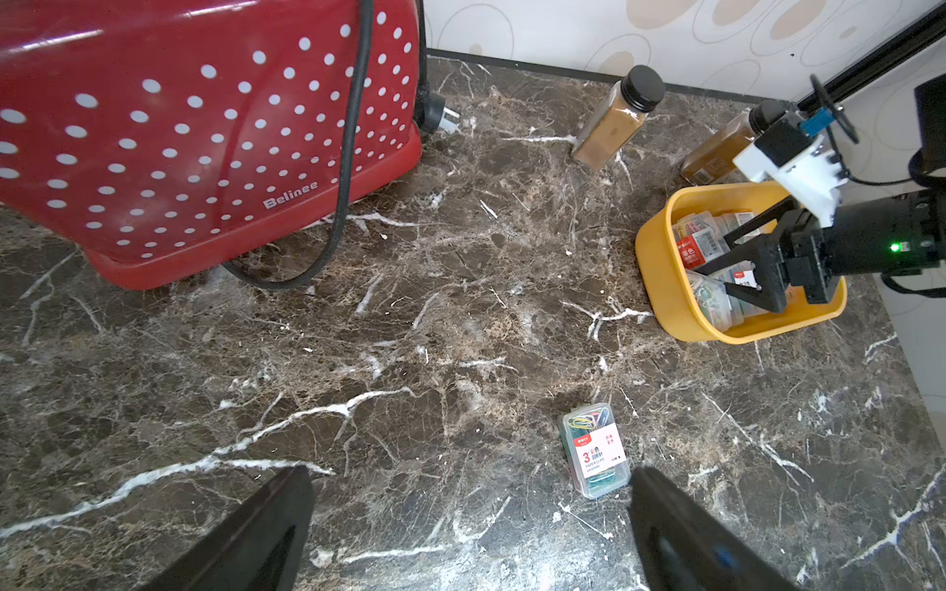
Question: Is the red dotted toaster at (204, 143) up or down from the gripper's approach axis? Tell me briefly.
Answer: Go up.

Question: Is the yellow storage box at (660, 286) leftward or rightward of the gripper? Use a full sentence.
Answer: Relative to the end effector, the yellow storage box at (660, 286) falls on the right.

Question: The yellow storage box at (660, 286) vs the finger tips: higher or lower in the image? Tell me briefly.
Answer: In the image, the yellow storage box at (660, 286) appears higher than the finger tips.

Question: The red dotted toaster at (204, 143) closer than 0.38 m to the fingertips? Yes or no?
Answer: yes

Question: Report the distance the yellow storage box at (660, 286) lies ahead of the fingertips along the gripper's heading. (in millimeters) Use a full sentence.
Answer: The forward offset of the yellow storage box at (660, 286) from the gripper's fingertips along the approach axis is 269 mm.

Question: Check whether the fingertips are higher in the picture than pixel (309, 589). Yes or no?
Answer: Yes.

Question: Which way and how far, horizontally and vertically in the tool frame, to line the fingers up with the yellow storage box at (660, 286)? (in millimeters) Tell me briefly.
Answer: Shift 212 mm right and 70 mm down.

